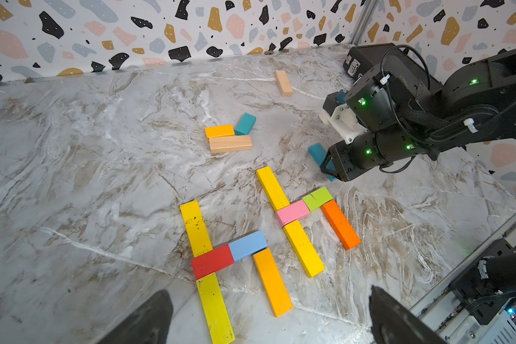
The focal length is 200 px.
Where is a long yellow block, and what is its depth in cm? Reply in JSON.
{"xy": [271, 188], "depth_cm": 38.8}
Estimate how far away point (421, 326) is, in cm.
6.9
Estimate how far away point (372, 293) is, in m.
0.091
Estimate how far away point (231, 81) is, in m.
0.540
